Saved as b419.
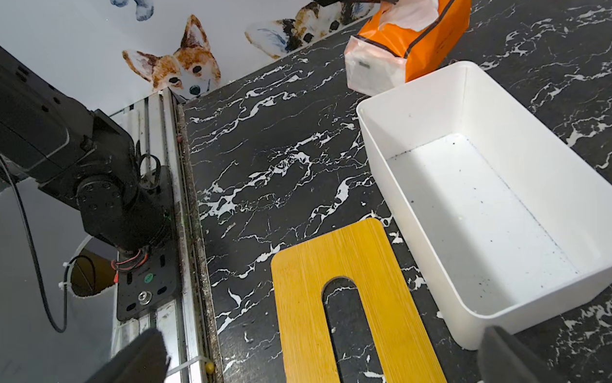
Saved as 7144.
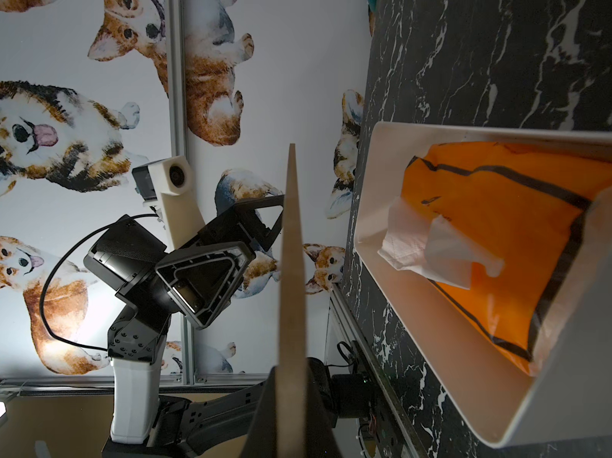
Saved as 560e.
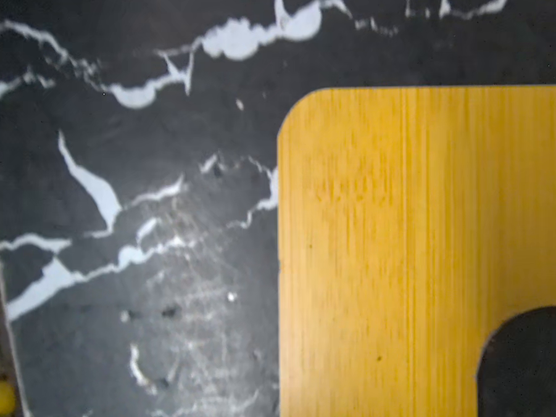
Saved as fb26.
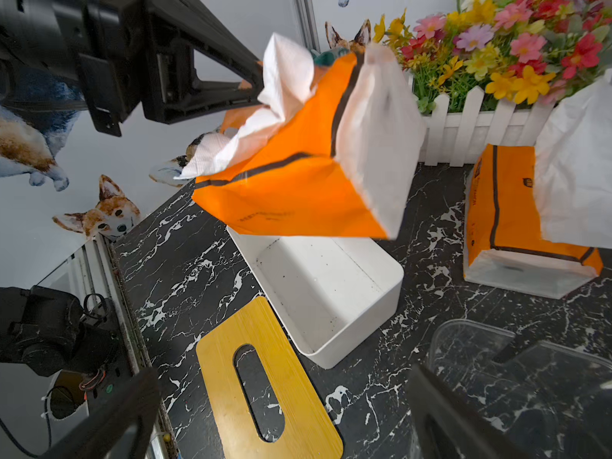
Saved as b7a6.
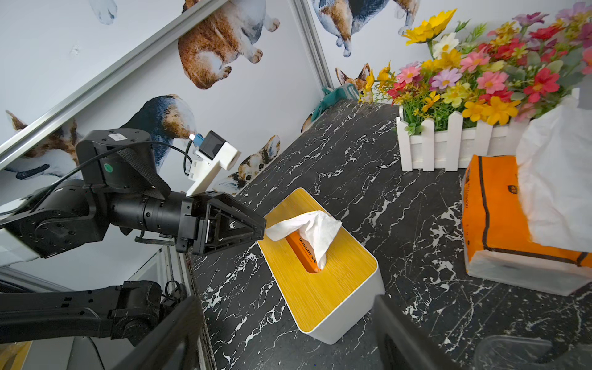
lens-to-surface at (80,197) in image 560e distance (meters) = 0.110
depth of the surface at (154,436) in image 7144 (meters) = 0.062
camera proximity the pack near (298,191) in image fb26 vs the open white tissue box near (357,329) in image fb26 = pack
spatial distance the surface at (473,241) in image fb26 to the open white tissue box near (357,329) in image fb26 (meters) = 0.163
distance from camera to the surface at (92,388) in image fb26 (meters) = 0.362
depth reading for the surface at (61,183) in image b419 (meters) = 0.314
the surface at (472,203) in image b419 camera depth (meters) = 0.332
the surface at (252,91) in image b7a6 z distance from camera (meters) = 0.668
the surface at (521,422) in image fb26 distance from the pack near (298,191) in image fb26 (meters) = 0.298
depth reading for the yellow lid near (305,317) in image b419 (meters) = 0.319
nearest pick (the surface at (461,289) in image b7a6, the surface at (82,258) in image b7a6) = surface at (461,289) in image b7a6
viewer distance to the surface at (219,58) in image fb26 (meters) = 0.178
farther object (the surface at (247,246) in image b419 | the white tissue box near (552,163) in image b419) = surface at (247,246) in image b419
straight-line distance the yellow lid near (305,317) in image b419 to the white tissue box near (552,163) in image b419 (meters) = 0.249
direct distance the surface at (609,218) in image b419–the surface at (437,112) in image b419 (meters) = 0.183
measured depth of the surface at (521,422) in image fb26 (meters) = 0.258
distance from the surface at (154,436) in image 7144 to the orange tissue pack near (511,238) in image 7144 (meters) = 0.158
